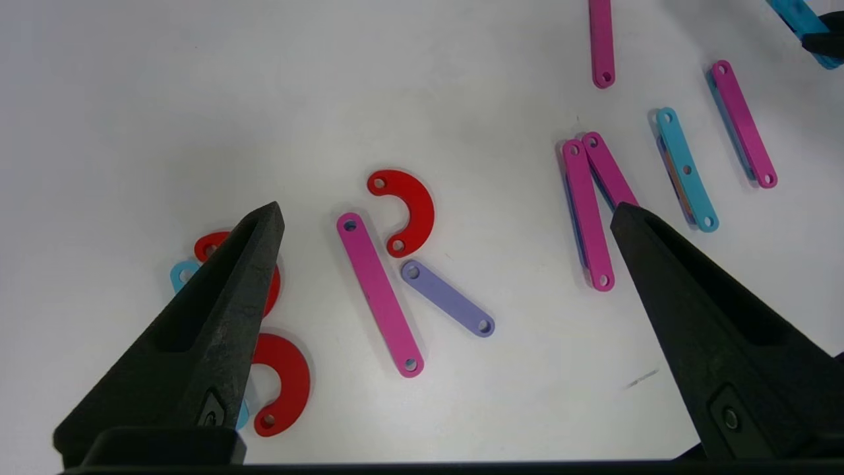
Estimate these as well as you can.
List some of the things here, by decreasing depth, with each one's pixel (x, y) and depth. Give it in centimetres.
1. purple flat bar: [757, 156]; 39.7 cm
2. purple flat bar: [604, 74]; 38.1 cm
3. purple flat bar: [607, 171]; 36.5 cm
4. purple flat bar: [585, 205]; 35.6 cm
5. red curved piece: [419, 202]; 33.5 cm
6. purple flat bar: [417, 275]; 33.1 cm
7. purple flat bar: [370, 274]; 31.6 cm
8. red curved piece: [275, 351]; 30.2 cm
9. red curved piece: [203, 247]; 29.9 cm

